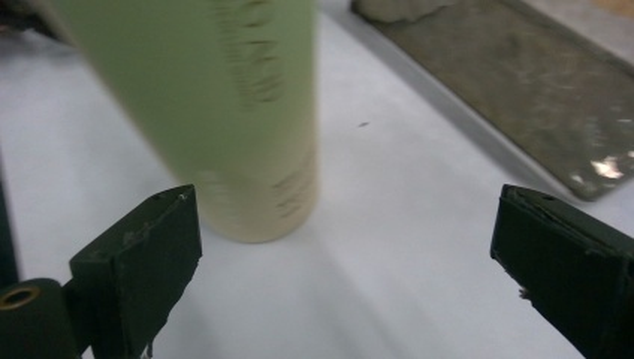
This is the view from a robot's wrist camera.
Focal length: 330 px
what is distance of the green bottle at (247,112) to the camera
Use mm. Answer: That's 105 millimetres.
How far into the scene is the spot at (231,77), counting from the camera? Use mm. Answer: 92 millimetres from the camera.
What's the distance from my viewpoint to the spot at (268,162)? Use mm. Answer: Close to 128 millimetres.
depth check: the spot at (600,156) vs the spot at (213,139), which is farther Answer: The spot at (600,156) is further.
